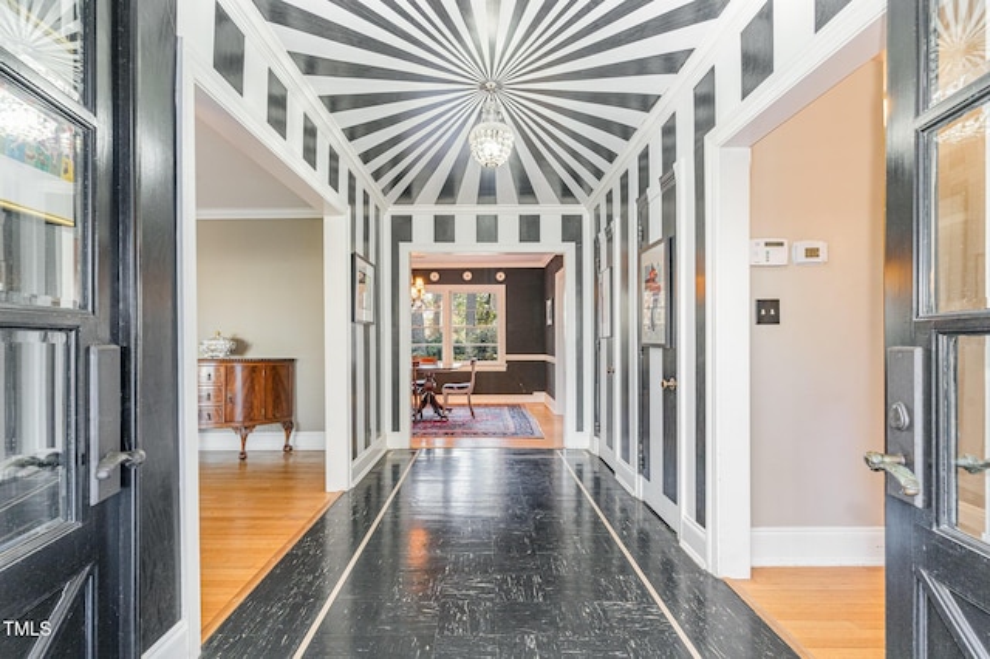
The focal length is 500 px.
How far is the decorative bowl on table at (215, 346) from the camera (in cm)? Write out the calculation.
Edges: (199, 344), (236, 344)
Actual span ≈ 37.5 cm
Span in the image = 236 − 199 = 37 px
Distance = focal length × actual span / span in the image = 500 × 37.5 / 37 = 506.8 cm
